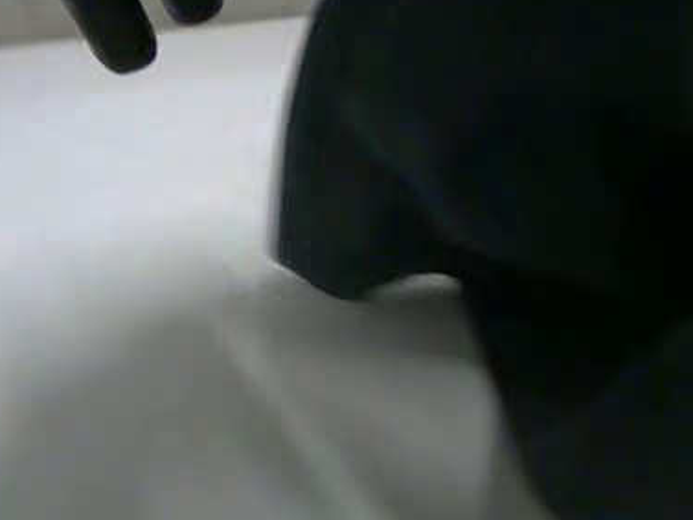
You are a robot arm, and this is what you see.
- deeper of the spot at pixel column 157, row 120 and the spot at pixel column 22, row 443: the spot at pixel column 157, row 120
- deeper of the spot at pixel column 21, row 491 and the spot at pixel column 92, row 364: the spot at pixel column 92, row 364
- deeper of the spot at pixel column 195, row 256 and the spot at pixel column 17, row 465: the spot at pixel column 195, row 256
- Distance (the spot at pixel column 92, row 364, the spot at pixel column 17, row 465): 1.8 in
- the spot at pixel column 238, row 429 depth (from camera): 10.5 in
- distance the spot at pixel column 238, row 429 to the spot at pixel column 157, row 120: 9.7 in
